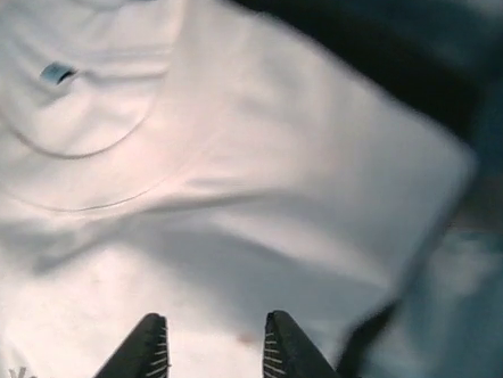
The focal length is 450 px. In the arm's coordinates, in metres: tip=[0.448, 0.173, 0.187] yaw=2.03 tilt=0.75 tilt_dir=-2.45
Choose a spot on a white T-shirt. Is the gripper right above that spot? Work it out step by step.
White T-shirt: pixel (214, 177)
Where the gripper would land: (258, 317)
Offset right in the picture ≈ -0.018 m
Offset up in the picture ≈ 0.056 m
Picture right, in the arm's axes = (cos(yaw), sin(yaw)) = (cos(2.03), sin(2.03)) = (-0.443, 0.896)
Picture up, in the arm's axes = (-sin(yaw), cos(yaw)) = (-0.896, -0.443)
Move = offset right · picture right + offset up · picture up = -0.018 · (-0.443, 0.896) + 0.056 · (-0.896, -0.443) = (-0.042, -0.041) m
Target = tip + move = (0.448, 0.173) + (-0.042, -0.041) = (0.406, 0.132) m
Distance to move = √((-0.042)² + (-0.041)²) = 0.059 m
Lined up (within 0.02 m)? 0.059 ≥ 0.02, so no
